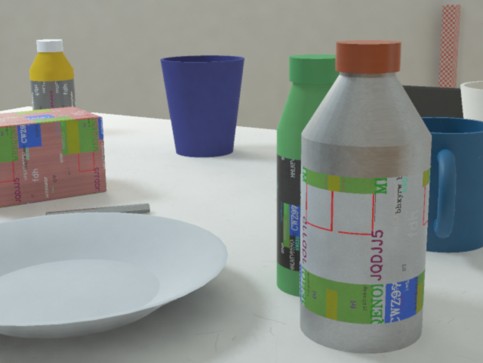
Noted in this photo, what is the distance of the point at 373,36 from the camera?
349.6cm

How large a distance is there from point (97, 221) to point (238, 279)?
0.110 meters

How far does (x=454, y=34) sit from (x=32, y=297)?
335.3 cm

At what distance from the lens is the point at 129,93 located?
328.1 cm

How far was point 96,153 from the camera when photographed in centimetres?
63.9

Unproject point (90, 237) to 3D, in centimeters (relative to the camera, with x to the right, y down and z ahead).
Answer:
(-9.7, 3.6, 48.9)

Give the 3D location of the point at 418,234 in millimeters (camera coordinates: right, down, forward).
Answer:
(82, 24, 351)

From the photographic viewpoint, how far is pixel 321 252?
1.158ft

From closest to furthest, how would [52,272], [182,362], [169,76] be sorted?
[182,362] → [52,272] → [169,76]

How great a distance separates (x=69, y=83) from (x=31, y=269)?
19.08 inches

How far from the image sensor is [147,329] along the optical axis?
383 millimetres

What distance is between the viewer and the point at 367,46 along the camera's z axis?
13.24 inches

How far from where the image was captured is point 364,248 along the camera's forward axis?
343 millimetres

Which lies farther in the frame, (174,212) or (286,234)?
(174,212)

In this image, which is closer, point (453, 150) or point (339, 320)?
point (339, 320)

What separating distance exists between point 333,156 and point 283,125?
0.248 ft

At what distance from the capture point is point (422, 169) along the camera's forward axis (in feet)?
1.128
